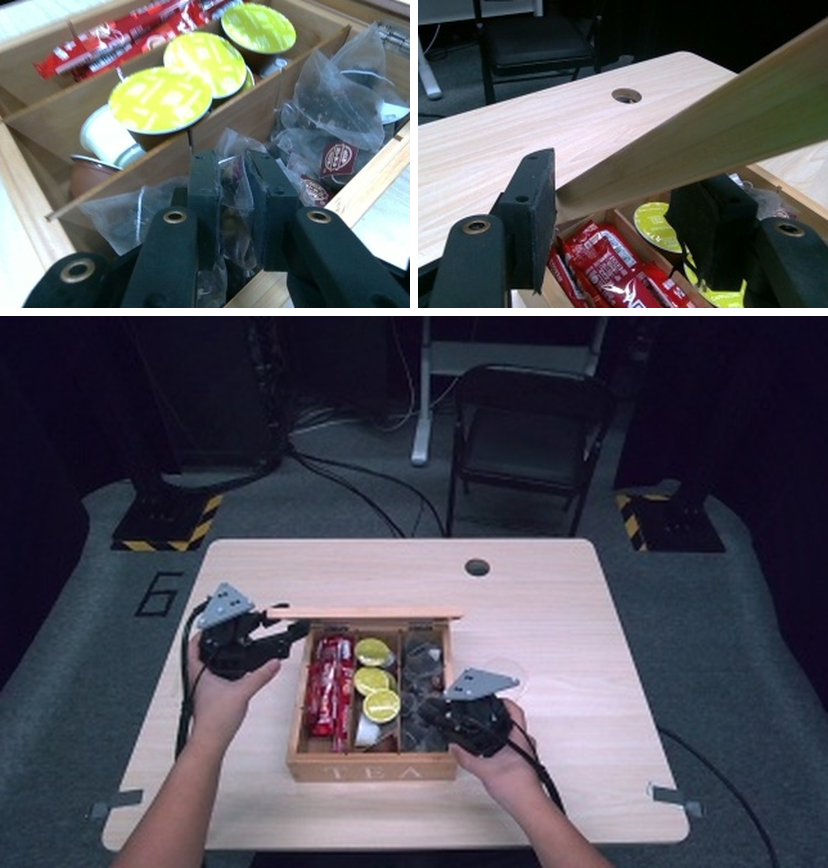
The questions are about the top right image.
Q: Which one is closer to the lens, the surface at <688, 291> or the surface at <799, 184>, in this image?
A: the surface at <688, 291>
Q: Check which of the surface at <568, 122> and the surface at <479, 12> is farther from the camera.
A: the surface at <479, 12>
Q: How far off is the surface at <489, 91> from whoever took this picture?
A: 115.6 cm
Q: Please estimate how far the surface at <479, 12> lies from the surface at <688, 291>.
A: 106.4 cm
